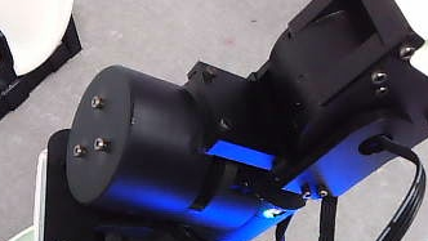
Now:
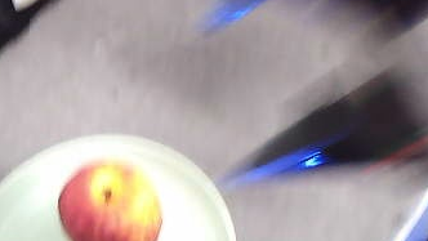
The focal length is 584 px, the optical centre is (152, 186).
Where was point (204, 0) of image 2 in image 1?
hidden
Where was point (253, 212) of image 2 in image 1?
out of view
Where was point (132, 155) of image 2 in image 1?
hidden
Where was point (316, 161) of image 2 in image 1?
moved
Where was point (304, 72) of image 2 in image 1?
hidden
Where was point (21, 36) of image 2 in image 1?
[20, 106]
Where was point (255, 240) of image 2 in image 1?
out of view
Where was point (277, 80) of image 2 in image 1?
hidden
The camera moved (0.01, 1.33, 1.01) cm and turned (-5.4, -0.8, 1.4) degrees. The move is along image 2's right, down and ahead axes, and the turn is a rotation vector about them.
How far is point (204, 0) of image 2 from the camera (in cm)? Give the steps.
Same point in image 1: hidden, so can't triangulate
Estimated depth ~ 55.2 cm
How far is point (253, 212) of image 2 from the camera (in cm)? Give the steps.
Same point in image 1: out of view, so can't triangulate
Estimated depth ~ 44.9 cm
